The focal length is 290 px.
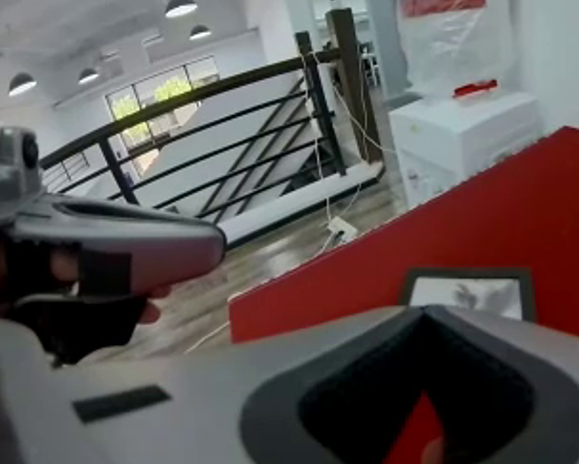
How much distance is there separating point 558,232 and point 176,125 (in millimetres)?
2822

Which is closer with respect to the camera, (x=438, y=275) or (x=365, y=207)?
(x=438, y=275)

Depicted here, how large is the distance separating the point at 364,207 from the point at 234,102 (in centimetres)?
146.2

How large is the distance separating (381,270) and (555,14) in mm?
671

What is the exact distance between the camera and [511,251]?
297mm

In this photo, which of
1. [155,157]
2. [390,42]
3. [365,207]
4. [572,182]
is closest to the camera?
[572,182]

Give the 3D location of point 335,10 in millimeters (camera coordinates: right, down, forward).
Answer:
(188, -1468, 1605)

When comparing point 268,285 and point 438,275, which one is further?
point 268,285

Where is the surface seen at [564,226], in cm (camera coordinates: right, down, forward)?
(36.0, 1.2, 27.2)

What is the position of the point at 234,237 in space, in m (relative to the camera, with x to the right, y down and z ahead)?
(-0.395, 0.044, 2.230)

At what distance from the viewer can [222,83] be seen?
1.776 meters

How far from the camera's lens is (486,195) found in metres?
0.397

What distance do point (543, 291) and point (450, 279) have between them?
111 millimetres

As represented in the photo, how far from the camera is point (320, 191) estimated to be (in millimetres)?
2261

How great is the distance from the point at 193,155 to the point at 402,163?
7.124ft

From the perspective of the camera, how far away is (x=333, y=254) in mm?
452

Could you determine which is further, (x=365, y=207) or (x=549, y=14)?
(x=365, y=207)

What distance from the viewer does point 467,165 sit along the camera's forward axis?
485 mm

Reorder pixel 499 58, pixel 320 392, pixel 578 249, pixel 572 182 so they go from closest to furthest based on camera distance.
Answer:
pixel 320 392
pixel 578 249
pixel 572 182
pixel 499 58

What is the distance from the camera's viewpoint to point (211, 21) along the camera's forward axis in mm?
4340

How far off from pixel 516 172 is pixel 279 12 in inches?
173.34

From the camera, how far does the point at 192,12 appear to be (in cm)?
423.5

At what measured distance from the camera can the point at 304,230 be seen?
2078mm
